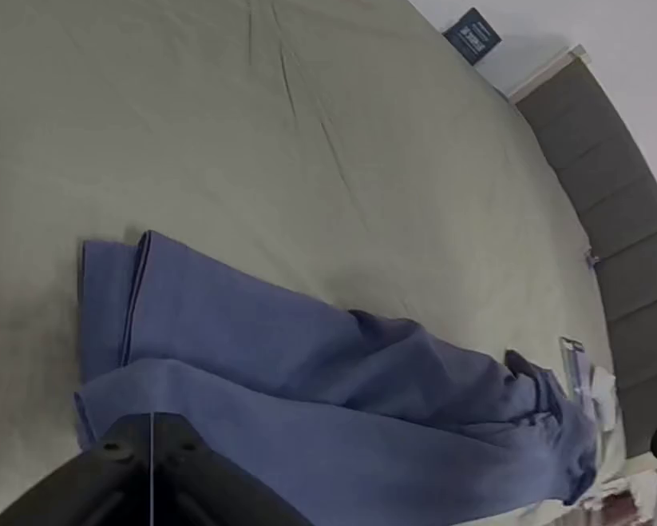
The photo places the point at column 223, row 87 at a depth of 0.292 metres.
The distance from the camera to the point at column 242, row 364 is 0.204 metres.
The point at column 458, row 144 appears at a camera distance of 0.662 metres.
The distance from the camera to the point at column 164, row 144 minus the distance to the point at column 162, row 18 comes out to -0.043 metres.
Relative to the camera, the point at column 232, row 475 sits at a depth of 0.082 metres.
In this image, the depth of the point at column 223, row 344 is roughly 0.199 metres.
